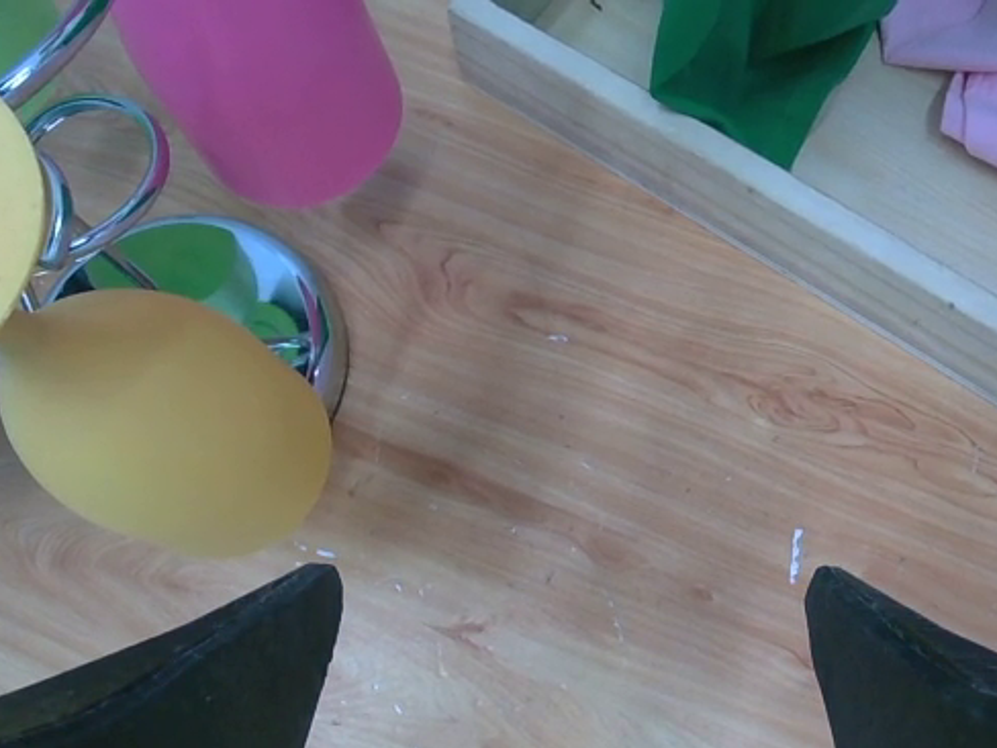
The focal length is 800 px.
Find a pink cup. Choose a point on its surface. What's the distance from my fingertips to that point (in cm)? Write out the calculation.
Where the fingertips would meet: pixel (570, 590), depth ≈ 14.9 cm
Pink cup: pixel (280, 90), depth ≈ 25.3 cm
Forward = object depth − fingertip depth = 25.3 − 14.9 = 10.4 cm
Right of the fingertips ≈ -9.8 cm
Down from the fingertips ≈ -14.6 cm
Straight-line distance = √(forward² + right² + down²) = √(10.4² + (-9.8)² + (-14.6)²) = 20.4 cm
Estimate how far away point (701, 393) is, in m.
0.39
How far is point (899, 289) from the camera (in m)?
0.36
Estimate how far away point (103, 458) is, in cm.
21.5
